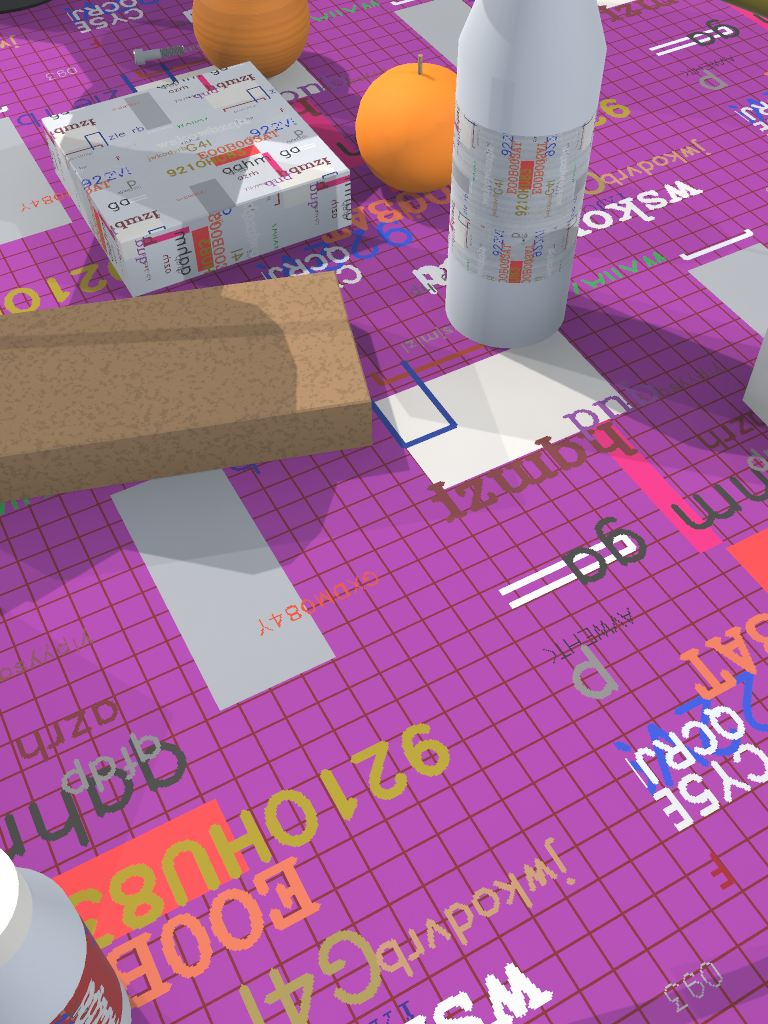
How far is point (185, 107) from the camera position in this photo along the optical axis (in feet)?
2.000

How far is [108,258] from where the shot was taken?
0.583m

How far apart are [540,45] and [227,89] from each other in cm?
25.4

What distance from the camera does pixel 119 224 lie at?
54.3 cm

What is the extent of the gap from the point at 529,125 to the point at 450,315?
0.394ft

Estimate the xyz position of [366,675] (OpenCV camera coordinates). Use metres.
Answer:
(-0.007, 0.062, 0.422)

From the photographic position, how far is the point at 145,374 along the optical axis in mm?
485

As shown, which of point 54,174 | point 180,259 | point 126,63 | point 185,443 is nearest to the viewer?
point 185,443

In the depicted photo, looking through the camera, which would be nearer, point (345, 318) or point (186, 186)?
point (345, 318)

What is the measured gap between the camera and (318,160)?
577mm

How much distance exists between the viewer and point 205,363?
0.489 meters

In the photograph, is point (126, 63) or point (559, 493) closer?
point (559, 493)

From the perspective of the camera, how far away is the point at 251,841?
1.250 feet

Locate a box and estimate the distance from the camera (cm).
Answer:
(197, 176), 56.9 cm

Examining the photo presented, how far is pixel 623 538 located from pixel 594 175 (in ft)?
0.857

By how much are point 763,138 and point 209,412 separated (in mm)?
390

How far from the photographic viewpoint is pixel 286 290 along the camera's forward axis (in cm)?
52.0

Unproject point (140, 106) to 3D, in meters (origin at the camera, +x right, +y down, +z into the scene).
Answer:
(-0.134, -0.224, 0.611)
